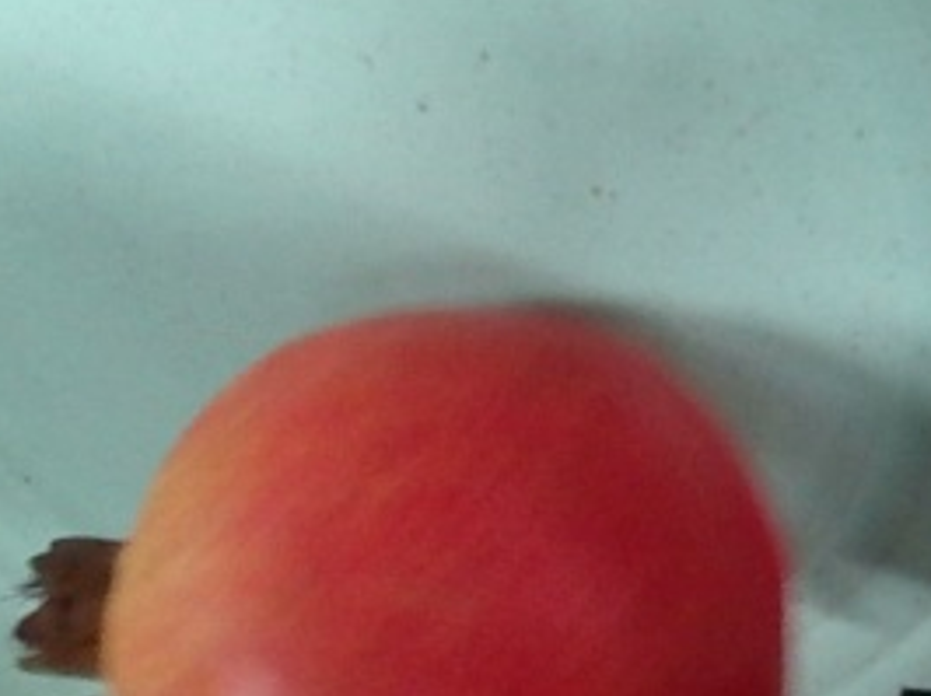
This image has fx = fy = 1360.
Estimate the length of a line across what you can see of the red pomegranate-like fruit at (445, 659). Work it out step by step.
Physical size ≈ 6.9 cm
Edge pixels: (99, 659), (785, 659)
Apparent size = 785 - 99 = 686 px
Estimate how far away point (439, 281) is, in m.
0.162
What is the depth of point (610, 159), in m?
0.148
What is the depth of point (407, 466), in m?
0.128
